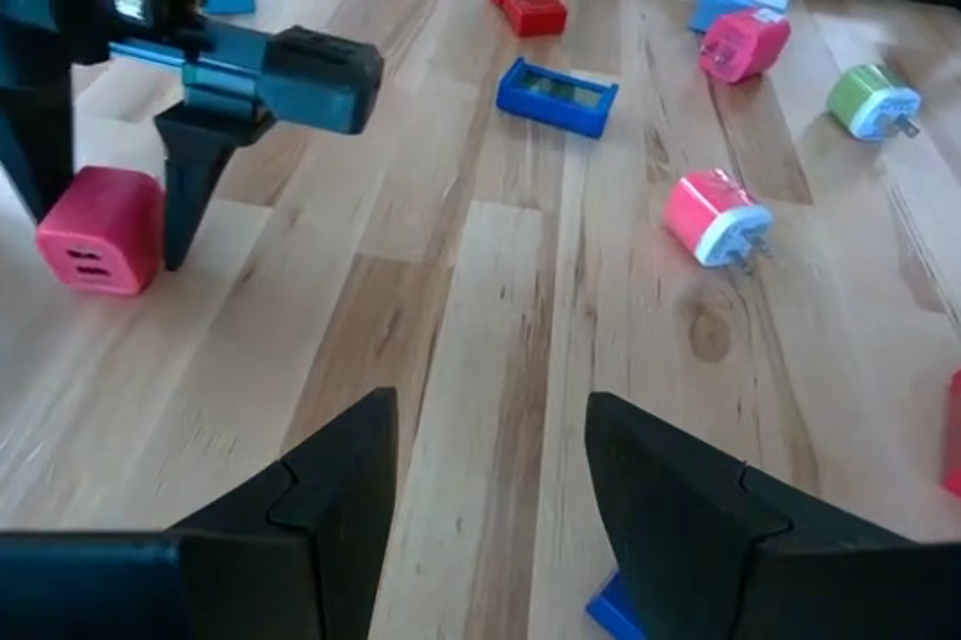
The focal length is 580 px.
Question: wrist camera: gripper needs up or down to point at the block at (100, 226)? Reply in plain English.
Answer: Per the wrist feed, pointing the jaws at the block at (100, 226) needs a move up.

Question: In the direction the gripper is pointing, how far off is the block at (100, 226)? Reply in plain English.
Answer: To be level with the block at (100, 226), the gripper must still advance 11.1 centimetres.

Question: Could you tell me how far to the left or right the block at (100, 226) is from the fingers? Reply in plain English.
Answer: The arm's lateral step to align the jaws with the block at (100, 226) is 13.4 centimetres left.

